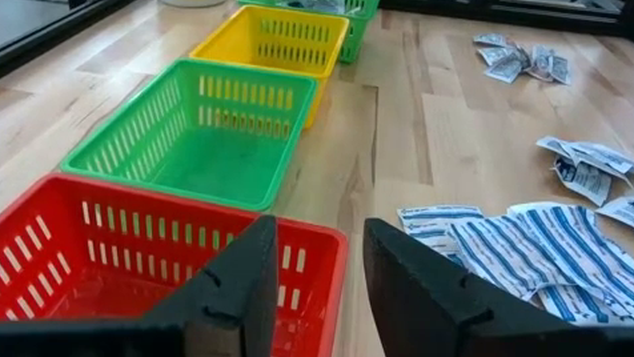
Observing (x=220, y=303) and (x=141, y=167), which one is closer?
(x=220, y=303)

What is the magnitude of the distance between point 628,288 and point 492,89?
0.933ft

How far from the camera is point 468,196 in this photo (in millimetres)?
358

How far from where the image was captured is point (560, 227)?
1.020 feet

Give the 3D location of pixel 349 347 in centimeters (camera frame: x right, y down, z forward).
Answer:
(1.7, 9.3, 24.4)

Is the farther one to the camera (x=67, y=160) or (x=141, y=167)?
(x=141, y=167)

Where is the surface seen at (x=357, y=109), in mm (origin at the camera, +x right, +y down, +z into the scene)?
(41, -71, 445)

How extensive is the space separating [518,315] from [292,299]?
18.1 cm

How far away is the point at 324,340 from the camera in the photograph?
16.7 centimetres

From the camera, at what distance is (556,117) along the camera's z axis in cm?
47.4

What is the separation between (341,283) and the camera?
18.7 centimetres

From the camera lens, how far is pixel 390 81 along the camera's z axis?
497 mm

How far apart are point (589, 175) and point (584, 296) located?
16.0cm

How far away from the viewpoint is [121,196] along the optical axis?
0.729 ft

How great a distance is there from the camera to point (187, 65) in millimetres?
350

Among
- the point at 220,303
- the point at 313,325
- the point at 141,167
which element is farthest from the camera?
the point at 141,167

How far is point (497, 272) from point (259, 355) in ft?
0.766

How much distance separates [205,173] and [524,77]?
410mm

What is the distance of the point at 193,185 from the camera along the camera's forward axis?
0.332 m

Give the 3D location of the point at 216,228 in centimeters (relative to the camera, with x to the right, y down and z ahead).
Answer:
(-5.2, 2.6, 22.2)

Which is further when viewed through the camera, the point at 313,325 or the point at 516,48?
the point at 516,48

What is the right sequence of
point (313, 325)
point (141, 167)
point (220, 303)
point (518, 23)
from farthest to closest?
point (518, 23), point (141, 167), point (313, 325), point (220, 303)

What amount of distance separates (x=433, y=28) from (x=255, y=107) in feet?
1.246
